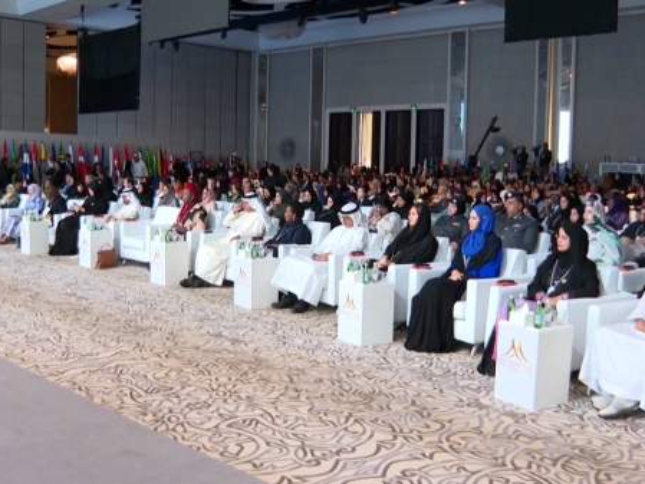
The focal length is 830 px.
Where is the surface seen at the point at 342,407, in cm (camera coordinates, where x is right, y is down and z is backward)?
(12, 99, -502)

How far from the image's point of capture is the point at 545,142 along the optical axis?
62.7 feet

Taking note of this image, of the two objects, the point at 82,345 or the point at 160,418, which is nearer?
the point at 160,418

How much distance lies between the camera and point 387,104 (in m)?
22.7

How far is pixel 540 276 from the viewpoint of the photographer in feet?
20.2

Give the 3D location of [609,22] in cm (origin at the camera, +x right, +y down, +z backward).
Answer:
(371, -284, -1087)

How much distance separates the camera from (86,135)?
2230 centimetres

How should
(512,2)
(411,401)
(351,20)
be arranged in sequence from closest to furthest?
(411,401)
(512,2)
(351,20)

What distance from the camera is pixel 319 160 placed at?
2452 centimetres

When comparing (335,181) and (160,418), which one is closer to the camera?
(160,418)

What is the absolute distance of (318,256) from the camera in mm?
8080

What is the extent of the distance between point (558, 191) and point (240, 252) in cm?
606

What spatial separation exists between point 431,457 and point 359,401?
992 mm

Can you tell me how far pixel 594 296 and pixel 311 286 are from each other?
276cm

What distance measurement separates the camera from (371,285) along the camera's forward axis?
22.0 feet

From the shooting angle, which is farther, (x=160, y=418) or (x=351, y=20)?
(x=351, y=20)

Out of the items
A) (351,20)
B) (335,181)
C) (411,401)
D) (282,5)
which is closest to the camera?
(411,401)

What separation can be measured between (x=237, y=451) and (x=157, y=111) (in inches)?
833

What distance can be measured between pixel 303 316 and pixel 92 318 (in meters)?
1.93

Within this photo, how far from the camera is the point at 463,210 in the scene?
28.7 ft

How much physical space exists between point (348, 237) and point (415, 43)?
14354 millimetres

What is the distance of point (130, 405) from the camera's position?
4914mm

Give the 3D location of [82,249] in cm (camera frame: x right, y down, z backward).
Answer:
(-317, 9, -1095)
